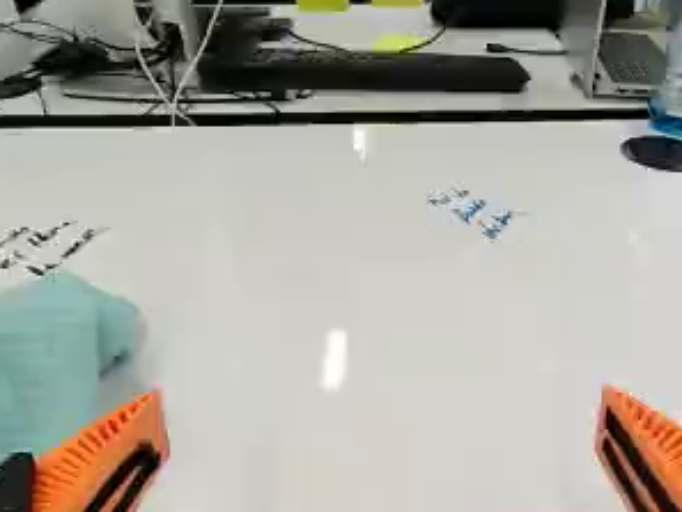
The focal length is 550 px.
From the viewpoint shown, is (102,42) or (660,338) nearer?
(660,338)

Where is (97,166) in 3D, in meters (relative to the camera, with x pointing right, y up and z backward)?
(-0.250, 0.091, -0.589)

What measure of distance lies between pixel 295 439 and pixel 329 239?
201mm

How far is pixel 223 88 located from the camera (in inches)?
29.04

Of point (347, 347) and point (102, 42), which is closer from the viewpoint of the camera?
point (347, 347)

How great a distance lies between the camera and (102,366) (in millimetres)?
333

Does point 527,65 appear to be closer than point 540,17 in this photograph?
Yes

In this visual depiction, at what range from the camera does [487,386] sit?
325 mm

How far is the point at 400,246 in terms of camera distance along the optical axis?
452 millimetres

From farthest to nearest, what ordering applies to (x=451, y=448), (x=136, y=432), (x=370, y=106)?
(x=370, y=106)
(x=451, y=448)
(x=136, y=432)

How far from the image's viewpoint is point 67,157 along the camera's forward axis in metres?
0.608

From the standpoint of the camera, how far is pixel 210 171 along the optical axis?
22.61 inches

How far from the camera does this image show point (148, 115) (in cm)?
69.3

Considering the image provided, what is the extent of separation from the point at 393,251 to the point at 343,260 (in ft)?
0.140

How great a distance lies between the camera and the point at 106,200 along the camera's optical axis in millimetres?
532

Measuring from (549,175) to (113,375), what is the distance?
1.416ft

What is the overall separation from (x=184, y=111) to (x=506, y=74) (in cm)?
41.2

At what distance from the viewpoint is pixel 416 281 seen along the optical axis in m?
0.412

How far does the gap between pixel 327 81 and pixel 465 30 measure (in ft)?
1.250

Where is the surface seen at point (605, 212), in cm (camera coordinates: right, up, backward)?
(24.0, 3.9, -48.6)

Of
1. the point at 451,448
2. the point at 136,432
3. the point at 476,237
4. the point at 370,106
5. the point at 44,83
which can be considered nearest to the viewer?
the point at 136,432

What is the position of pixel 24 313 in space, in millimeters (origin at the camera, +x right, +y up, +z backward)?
(-162, -30, -291)

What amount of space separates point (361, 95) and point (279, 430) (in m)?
0.532
